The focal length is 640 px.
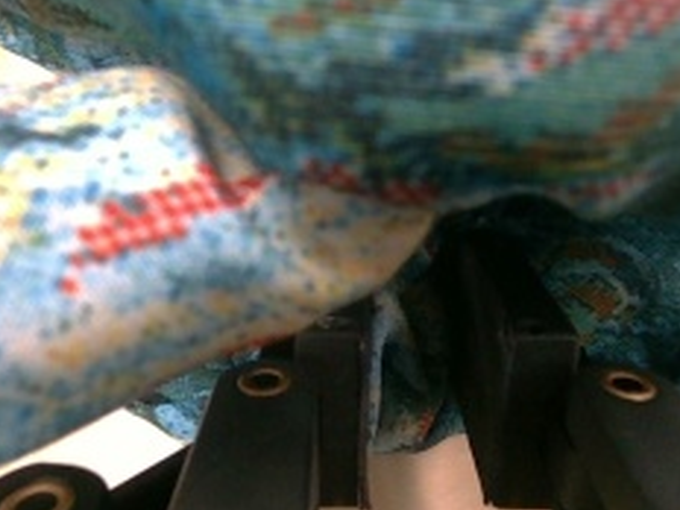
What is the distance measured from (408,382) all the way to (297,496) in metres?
0.036

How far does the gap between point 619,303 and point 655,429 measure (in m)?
0.027

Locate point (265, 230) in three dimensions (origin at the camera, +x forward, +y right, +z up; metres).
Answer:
(0.051, -0.006, 0.002)

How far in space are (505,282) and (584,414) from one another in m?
0.019

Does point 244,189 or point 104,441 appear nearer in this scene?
point 244,189

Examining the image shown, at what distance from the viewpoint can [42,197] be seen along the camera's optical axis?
4.7cm

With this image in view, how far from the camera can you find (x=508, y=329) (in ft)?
0.232

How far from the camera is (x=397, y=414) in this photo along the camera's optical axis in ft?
0.290

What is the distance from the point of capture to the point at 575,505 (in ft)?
0.224

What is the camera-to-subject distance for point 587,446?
6.3cm

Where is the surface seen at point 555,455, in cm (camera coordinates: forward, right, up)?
(7.2, 2.4, -2.2)

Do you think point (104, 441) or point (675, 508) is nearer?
point (675, 508)

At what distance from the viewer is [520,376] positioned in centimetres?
7.1

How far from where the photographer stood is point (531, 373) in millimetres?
71

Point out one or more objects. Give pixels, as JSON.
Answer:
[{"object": "cloth", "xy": [370, 71]}]

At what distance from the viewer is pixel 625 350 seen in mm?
88

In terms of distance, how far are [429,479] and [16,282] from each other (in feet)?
0.237
